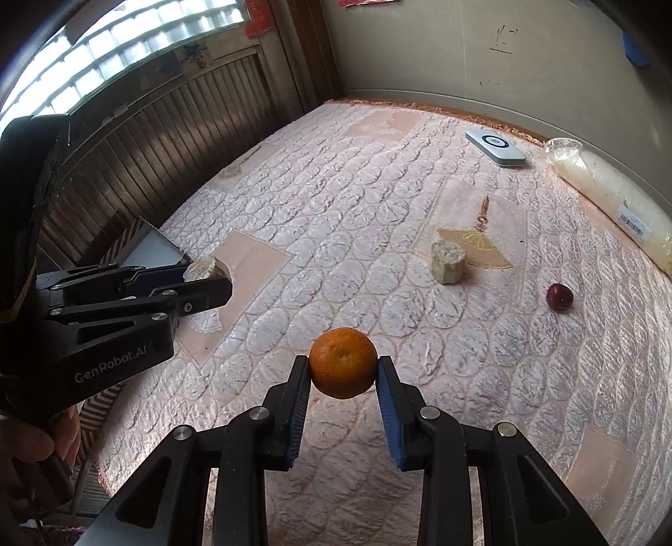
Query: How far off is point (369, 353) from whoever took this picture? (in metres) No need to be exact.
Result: Looking through the camera, point (369, 353) is about 0.12 metres away.
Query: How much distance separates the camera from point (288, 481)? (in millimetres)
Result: The depth of point (288, 481) is 139 millimetres.
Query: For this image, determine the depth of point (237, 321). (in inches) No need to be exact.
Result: The camera is separated from point (237, 321) by 8 inches.
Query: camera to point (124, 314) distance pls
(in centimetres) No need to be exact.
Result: Point (124, 314) sits 8 centimetres from the camera.
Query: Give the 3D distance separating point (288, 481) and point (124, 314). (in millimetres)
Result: Point (288, 481) and point (124, 314) sit about 141 millimetres from each other.
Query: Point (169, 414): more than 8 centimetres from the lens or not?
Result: yep
